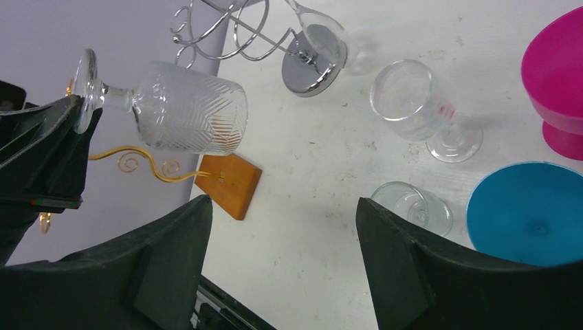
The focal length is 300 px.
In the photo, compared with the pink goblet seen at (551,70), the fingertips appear lower.
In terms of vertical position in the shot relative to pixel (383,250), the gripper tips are further up.
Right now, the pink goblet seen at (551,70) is 22.7 centimetres from the gripper tips.
